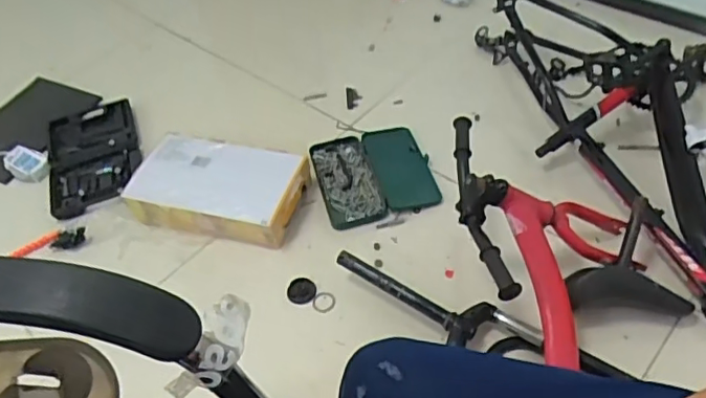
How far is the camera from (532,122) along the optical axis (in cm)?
135.9

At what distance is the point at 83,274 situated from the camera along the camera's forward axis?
1.315ft

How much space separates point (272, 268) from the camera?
1.187 metres

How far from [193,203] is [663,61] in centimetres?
103.7

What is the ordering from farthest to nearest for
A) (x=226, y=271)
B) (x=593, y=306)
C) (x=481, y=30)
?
(x=481, y=30)
(x=226, y=271)
(x=593, y=306)

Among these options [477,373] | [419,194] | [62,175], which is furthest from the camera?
[62,175]

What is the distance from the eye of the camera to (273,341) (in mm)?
1102

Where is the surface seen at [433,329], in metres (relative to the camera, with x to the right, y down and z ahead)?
(0.141, 0.230, 1.059)

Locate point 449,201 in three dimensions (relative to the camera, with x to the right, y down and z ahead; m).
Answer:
(0.198, 0.005, 1.226)

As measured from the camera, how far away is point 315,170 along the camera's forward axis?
1.334 metres

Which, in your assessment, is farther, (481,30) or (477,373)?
(481,30)

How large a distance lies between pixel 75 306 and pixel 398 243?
856 millimetres

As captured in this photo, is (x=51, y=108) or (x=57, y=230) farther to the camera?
(x=51, y=108)

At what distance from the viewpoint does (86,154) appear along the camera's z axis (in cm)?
141.2

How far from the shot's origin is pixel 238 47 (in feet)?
5.262

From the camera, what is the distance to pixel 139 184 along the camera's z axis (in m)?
1.263

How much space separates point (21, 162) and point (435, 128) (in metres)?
0.982

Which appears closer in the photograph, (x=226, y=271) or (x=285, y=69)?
(x=226, y=271)

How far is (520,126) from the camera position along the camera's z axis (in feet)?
4.504

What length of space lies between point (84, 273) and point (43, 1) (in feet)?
5.351

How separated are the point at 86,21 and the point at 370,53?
85.1cm

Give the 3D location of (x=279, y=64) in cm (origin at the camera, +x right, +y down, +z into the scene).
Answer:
(-18.6, -33.9, 151.4)

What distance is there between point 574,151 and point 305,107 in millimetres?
651
